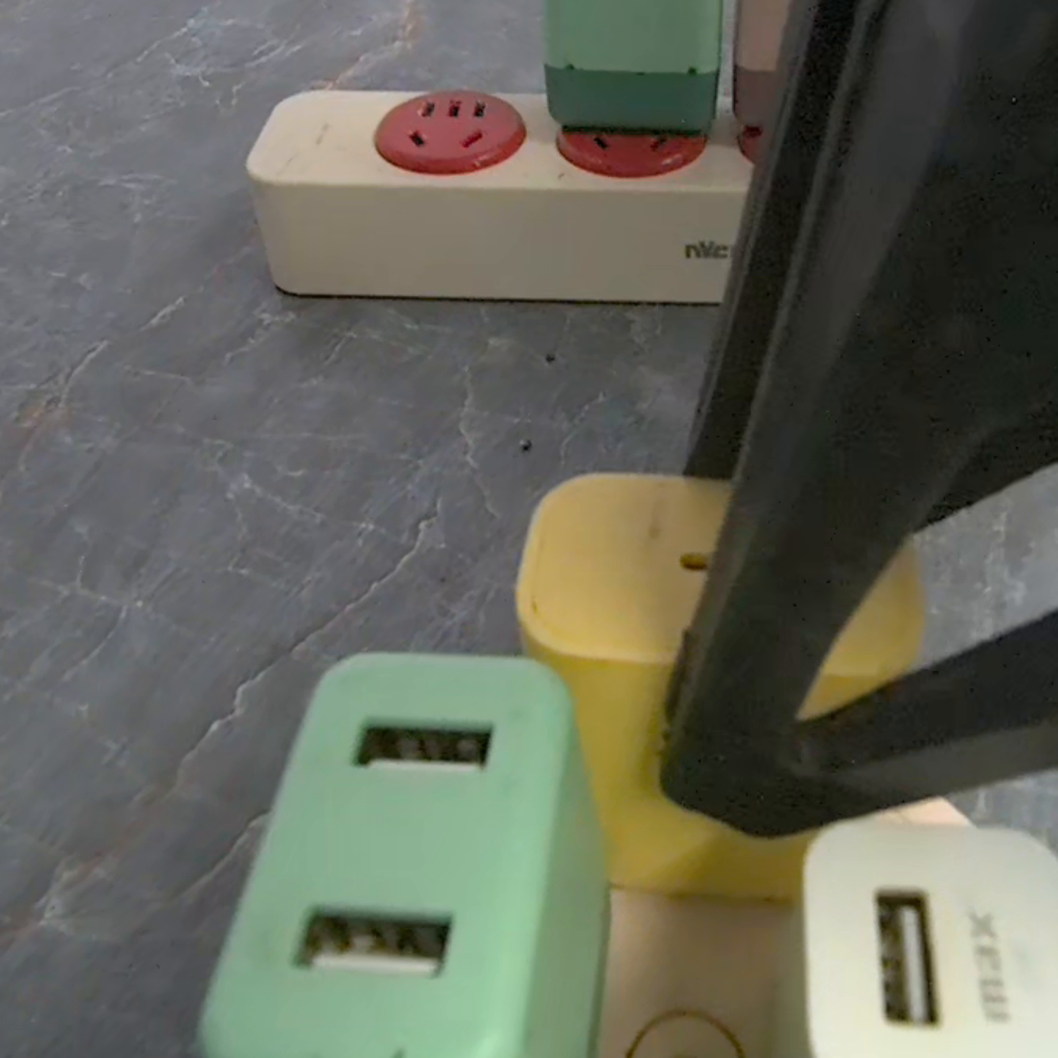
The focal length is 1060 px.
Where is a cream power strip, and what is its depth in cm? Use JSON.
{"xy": [485, 223], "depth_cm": 25.3}
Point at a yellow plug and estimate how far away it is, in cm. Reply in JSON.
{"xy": [619, 543], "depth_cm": 10.8}
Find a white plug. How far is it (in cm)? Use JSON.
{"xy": [944, 1039], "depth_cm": 7.7}
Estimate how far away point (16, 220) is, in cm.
29.4
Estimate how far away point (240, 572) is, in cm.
21.2
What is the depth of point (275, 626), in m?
0.20
